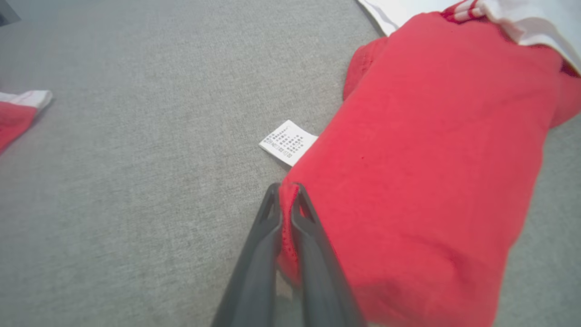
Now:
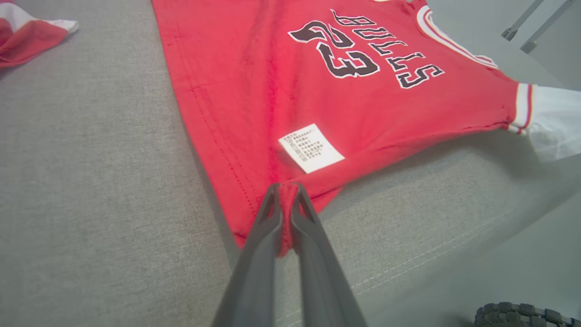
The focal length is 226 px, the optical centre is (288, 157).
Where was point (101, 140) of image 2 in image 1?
[76, 295]
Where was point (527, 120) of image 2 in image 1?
out of view
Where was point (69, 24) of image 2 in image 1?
[38, 97]
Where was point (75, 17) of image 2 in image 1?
[52, 79]
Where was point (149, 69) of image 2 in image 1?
[137, 155]
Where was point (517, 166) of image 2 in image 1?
out of view
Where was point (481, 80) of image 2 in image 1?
out of view
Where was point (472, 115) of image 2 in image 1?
out of view
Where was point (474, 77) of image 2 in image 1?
out of view
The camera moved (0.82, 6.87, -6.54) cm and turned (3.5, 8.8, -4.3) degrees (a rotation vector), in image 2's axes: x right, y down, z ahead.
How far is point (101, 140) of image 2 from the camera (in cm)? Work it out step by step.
Match in image 1: (76, 295)
Lens distortion: too large to triangulate
Depth ~ 13.8 cm
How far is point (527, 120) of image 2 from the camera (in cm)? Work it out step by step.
Match in image 1: out of view, so can't triangulate
Depth ~ 18.3 cm
